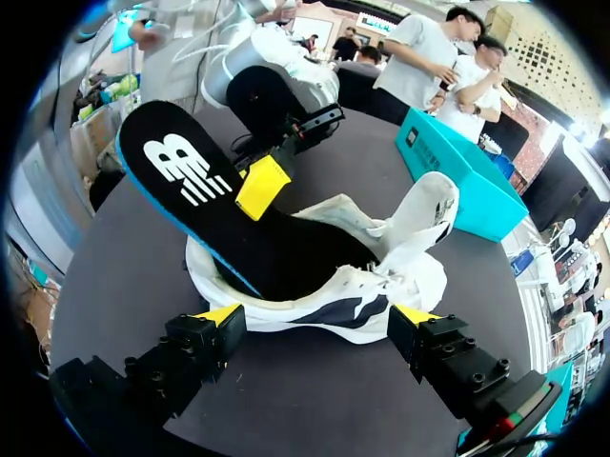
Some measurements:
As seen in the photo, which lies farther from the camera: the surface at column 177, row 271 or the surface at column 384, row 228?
The surface at column 177, row 271.

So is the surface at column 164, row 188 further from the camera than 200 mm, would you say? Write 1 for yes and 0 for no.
0

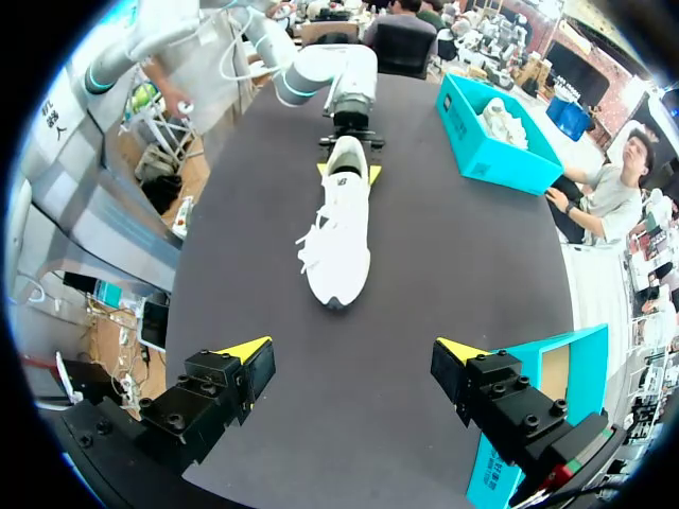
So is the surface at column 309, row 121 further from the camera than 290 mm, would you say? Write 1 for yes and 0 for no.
1

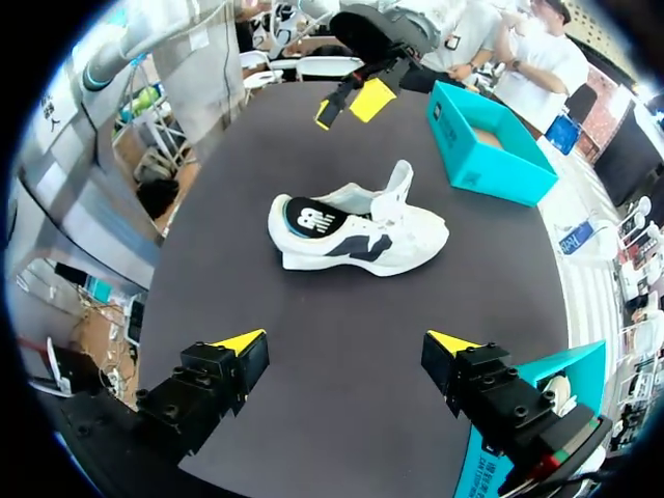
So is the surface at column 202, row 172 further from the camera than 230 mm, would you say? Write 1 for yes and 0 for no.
1

